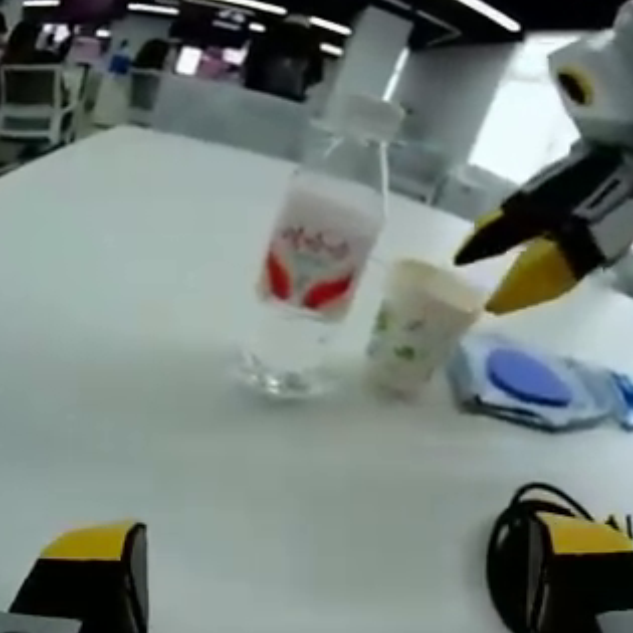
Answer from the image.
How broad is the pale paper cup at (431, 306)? 2.2 in.
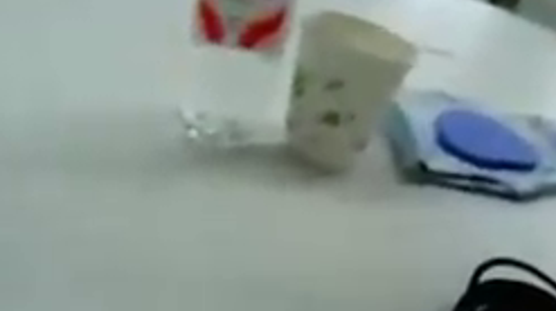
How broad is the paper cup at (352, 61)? 2.3 in.
